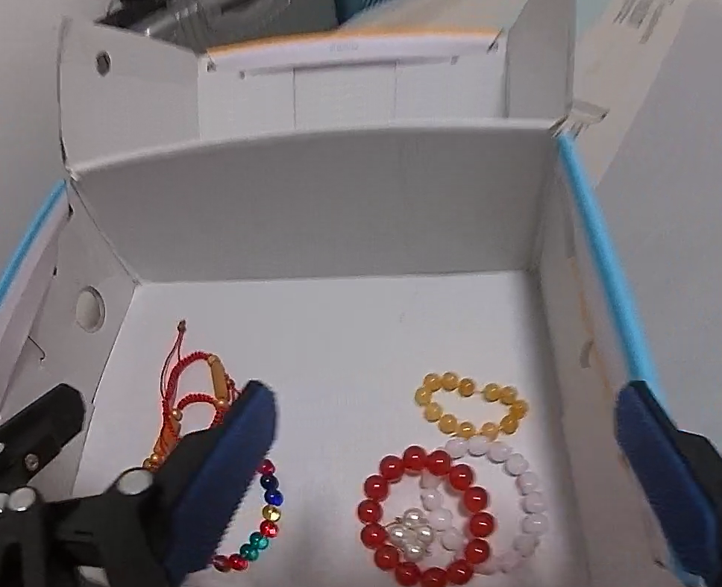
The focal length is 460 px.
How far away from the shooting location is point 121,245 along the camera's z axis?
0.332 m

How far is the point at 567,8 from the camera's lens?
20.3 centimetres

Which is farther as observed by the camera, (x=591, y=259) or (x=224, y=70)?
(x=224, y=70)

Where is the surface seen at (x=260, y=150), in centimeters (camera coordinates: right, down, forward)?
(-6.1, -8.2, 25.7)

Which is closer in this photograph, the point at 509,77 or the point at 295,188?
the point at 295,188

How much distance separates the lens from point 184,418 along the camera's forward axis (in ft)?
0.930

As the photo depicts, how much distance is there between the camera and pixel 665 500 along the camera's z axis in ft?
0.230

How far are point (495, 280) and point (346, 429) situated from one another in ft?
0.475

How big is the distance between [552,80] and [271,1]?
672 millimetres

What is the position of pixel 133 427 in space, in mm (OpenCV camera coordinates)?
(-162, 93, 285)

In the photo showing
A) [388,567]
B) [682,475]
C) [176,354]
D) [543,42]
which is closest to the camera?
[682,475]

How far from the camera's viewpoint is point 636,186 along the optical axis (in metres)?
0.358

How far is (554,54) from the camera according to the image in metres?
0.236

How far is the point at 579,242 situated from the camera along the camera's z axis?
194 millimetres

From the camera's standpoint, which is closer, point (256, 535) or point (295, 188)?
point (256, 535)

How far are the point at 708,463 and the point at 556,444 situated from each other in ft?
0.595

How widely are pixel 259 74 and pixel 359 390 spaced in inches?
14.30

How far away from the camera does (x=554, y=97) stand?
0.241 m

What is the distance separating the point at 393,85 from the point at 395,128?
238 mm

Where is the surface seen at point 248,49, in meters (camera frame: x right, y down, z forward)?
(-0.136, -0.264, 0.450)

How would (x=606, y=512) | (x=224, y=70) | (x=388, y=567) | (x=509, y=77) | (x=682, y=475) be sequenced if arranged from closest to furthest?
(x=682, y=475), (x=606, y=512), (x=388, y=567), (x=509, y=77), (x=224, y=70)

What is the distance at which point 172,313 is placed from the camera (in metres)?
0.342

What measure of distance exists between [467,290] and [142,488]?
10.50 inches
